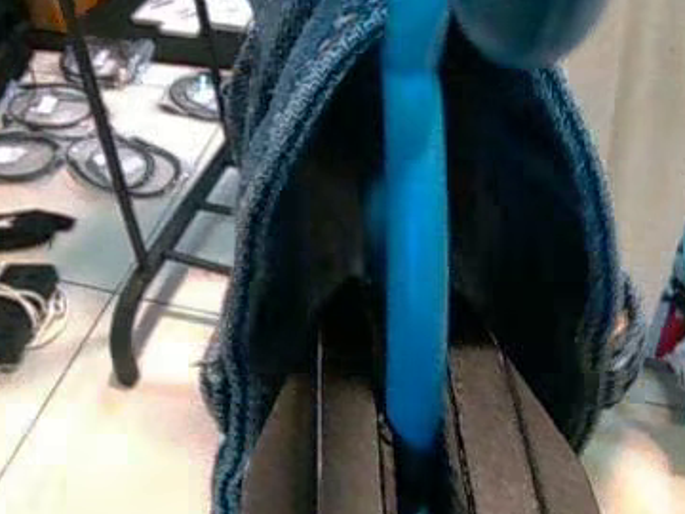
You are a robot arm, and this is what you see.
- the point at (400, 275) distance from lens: 7.5cm
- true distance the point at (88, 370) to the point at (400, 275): 116.7cm
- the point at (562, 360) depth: 10.7cm
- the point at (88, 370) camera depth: 116.3cm
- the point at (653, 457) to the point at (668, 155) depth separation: 31.5cm
